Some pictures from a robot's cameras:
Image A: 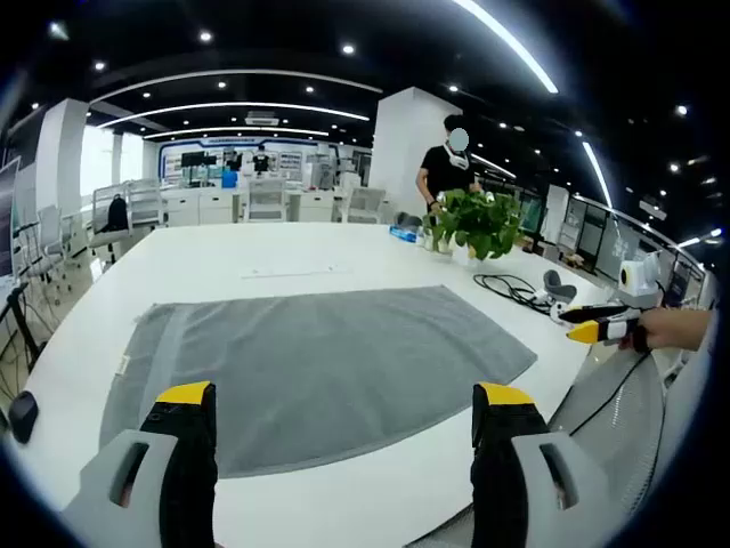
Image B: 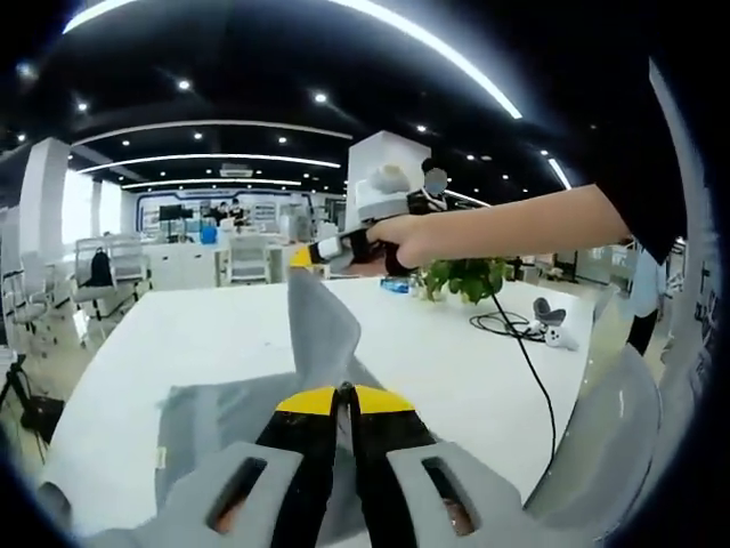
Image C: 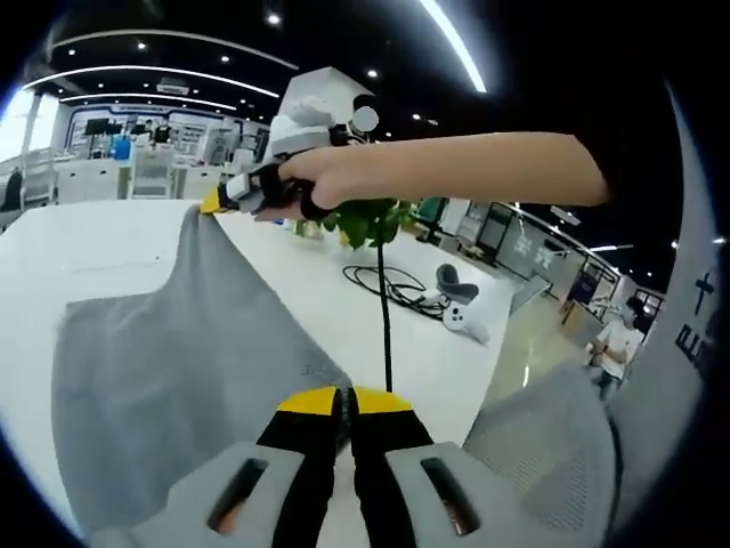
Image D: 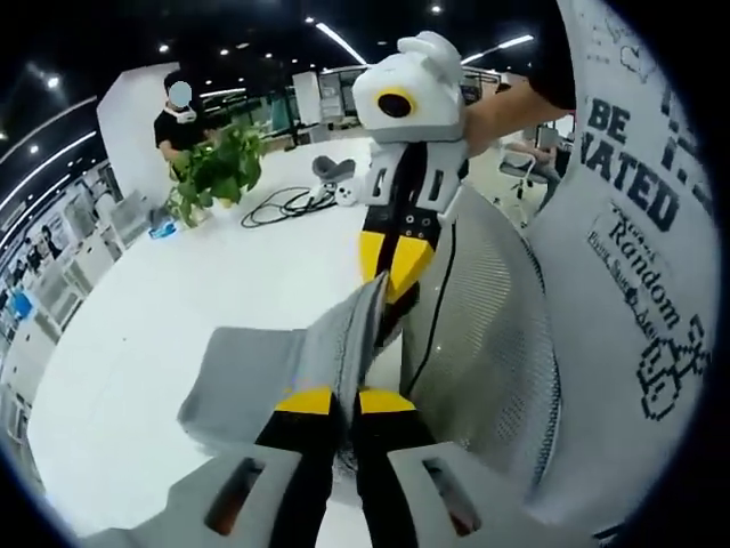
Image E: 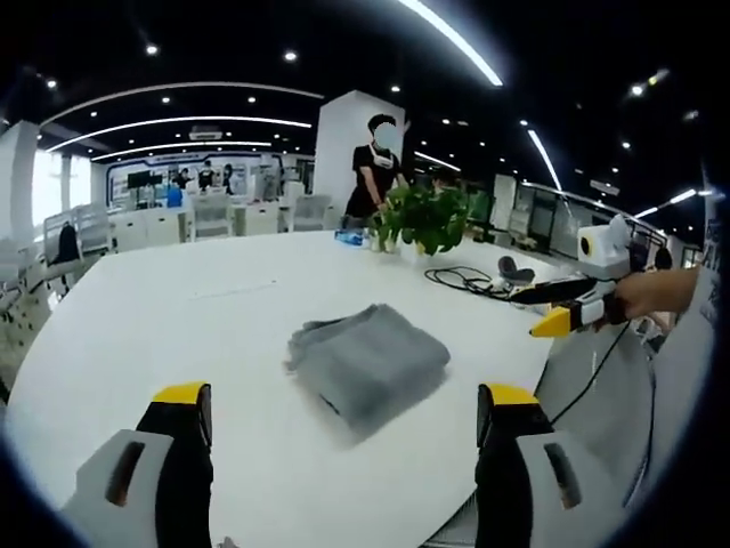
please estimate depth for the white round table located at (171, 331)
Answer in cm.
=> 33.6 centimeters
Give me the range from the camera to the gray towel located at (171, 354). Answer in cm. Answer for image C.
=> 21.8 centimeters
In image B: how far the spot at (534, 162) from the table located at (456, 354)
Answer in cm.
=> 504.7 centimeters
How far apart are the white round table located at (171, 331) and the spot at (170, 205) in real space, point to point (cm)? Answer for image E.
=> 327.0 centimeters
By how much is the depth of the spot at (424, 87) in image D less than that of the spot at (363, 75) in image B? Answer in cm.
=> 205.9 centimeters
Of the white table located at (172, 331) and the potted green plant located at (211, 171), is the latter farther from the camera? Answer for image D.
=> Yes
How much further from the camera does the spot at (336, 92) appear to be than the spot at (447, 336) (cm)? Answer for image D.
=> 450.3 centimeters
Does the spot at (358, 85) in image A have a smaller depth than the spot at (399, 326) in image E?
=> No
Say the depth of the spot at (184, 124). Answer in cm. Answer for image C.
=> 390.6 centimeters
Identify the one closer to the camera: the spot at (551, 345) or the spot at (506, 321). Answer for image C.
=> The spot at (506, 321)
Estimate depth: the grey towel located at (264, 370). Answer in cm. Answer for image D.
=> 30.0 centimeters
